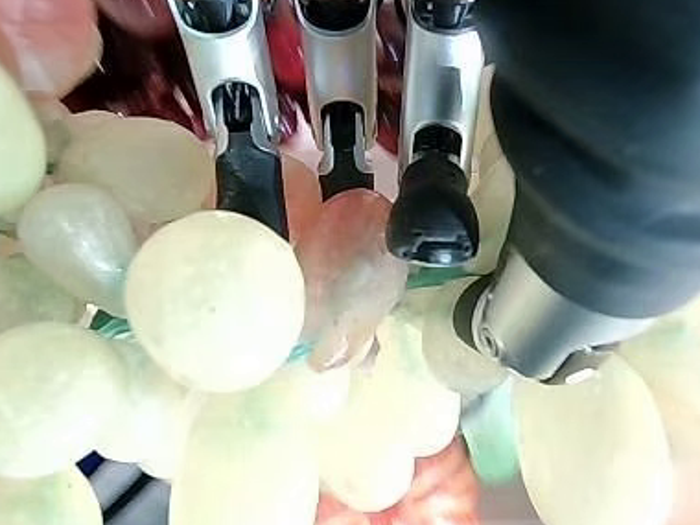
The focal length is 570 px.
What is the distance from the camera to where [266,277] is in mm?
96

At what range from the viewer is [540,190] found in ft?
0.20

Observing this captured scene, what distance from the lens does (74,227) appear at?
4.56 inches

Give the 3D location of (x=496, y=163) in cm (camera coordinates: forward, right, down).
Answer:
(13.2, 3.4, -2.3)

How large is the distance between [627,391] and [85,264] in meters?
0.10

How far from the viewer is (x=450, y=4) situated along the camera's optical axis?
109mm

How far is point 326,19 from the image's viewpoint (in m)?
0.12

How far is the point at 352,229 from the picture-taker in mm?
122

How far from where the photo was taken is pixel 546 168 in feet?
0.19

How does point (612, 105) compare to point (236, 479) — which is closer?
point (612, 105)

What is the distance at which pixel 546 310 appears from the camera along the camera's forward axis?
0.08 metres

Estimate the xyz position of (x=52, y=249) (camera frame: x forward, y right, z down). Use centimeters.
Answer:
(11.4, -5.6, -0.2)

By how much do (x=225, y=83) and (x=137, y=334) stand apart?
0.05 meters

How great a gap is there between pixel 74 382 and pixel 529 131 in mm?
85

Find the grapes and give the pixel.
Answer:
[212,328]

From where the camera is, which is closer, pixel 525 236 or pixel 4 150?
pixel 525 236

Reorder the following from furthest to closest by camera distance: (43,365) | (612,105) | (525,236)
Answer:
(43,365) → (525,236) → (612,105)

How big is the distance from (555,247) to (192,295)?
5.6 centimetres
